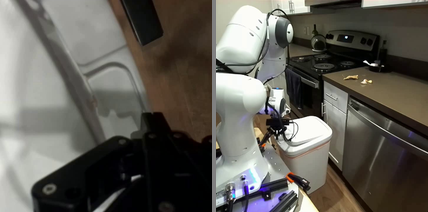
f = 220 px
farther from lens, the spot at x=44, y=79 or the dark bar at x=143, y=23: The dark bar at x=143, y=23
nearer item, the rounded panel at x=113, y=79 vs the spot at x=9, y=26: The spot at x=9, y=26
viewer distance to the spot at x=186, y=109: 84.8 cm
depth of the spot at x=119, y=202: 8.2 cm
